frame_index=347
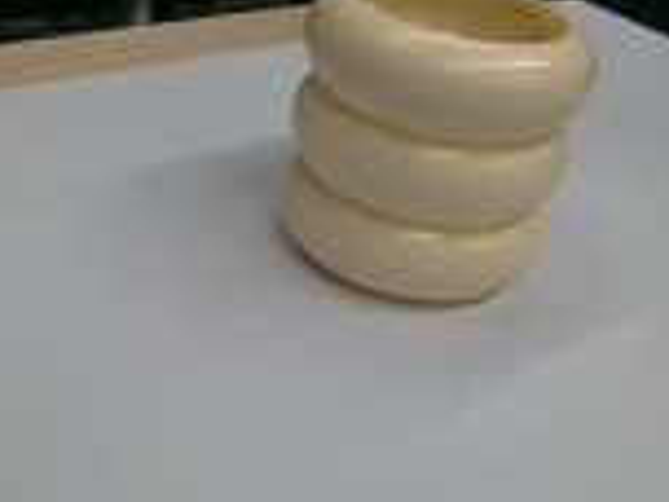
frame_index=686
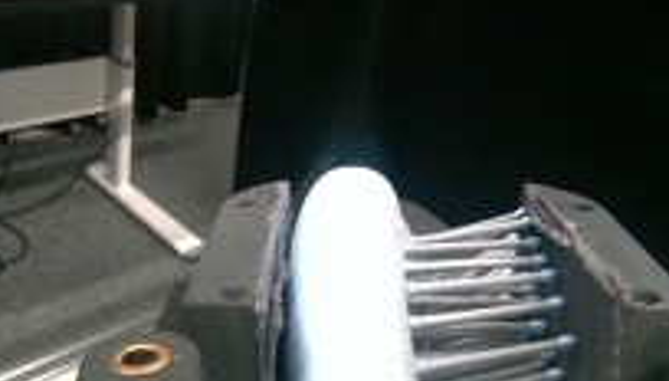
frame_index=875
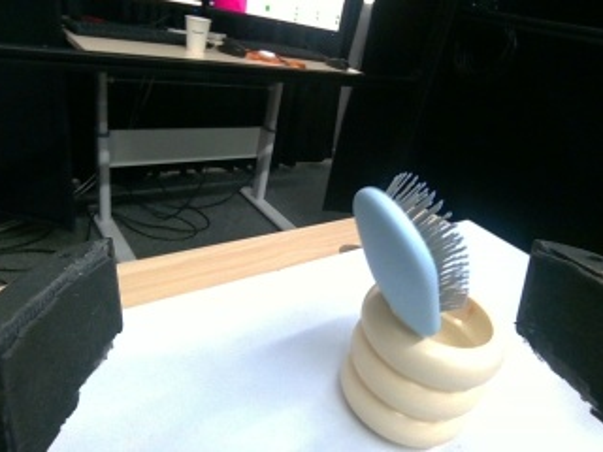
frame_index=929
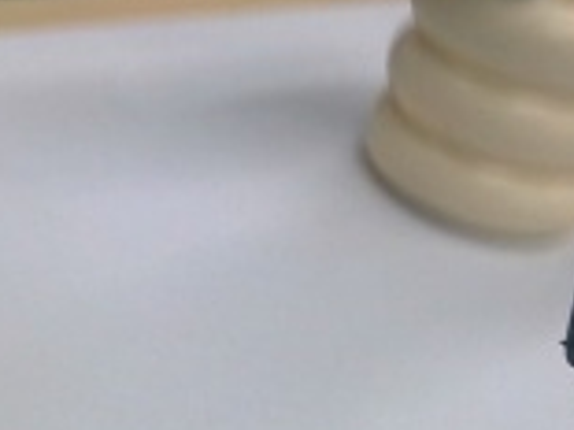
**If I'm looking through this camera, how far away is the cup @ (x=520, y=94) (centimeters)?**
31.9 centimeters

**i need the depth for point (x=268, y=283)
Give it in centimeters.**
29.4 centimeters

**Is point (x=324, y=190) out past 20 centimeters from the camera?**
yes

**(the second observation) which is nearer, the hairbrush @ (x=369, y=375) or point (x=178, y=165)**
the hairbrush @ (x=369, y=375)

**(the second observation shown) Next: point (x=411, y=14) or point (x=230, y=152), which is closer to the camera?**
point (x=411, y=14)

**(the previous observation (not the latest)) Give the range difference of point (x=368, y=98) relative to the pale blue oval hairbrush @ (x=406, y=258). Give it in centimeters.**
137.7 centimeters

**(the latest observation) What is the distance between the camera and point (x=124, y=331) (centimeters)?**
25.4 centimeters

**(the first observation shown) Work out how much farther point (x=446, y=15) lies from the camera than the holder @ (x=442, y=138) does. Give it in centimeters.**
5.9 centimeters

